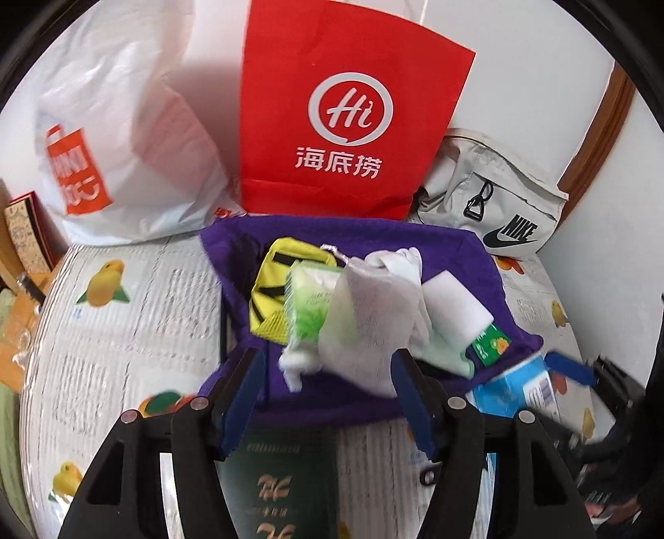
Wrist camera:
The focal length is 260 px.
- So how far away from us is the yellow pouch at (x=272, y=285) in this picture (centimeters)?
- I'd say 23.2 cm.
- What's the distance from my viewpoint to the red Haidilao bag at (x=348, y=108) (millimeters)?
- Maybe 208 mm.
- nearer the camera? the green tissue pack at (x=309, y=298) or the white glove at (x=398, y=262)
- The green tissue pack is closer to the camera.
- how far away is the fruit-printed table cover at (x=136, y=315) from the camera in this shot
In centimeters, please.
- It's 20.5 cm away.
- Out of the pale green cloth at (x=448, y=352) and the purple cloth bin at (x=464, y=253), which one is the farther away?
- It would be the purple cloth bin.
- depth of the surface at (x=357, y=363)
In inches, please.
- Around 7.3 in.
